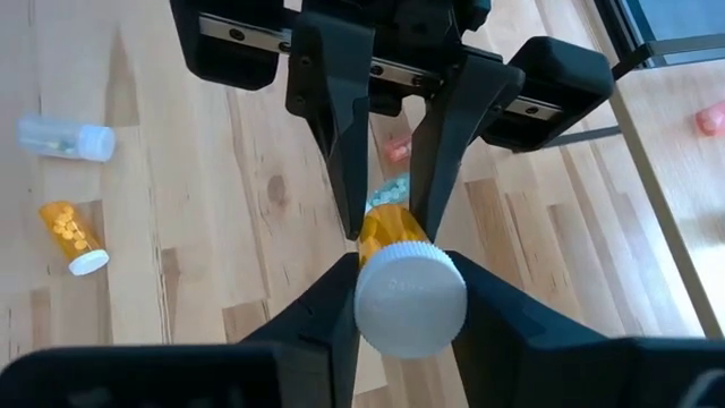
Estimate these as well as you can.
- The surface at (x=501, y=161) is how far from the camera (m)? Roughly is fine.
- About 0.42 m
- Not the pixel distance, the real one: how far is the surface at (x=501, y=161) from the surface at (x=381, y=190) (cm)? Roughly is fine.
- About 15 cm
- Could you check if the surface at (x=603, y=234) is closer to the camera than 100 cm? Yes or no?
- Yes
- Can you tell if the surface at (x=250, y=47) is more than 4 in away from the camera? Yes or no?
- Yes
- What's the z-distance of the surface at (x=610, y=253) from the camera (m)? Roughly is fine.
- About 0.41 m
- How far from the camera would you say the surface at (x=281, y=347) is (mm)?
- About 38 mm
